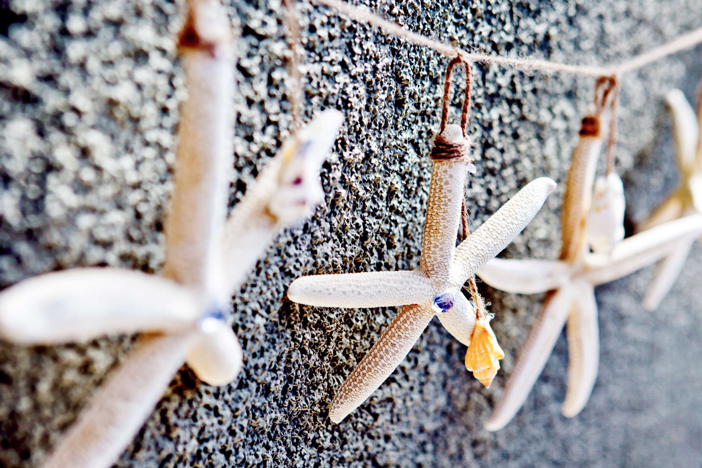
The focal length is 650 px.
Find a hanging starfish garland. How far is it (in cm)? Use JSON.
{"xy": [431, 269], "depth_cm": 18.3}
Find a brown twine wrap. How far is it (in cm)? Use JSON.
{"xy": [448, 149], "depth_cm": 17.3}
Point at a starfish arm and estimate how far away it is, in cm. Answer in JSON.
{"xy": [278, 196], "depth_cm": 14.7}
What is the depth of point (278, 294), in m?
0.193
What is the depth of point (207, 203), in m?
0.141
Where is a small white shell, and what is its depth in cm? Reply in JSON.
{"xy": [304, 168], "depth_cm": 14.6}
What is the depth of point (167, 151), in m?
0.165
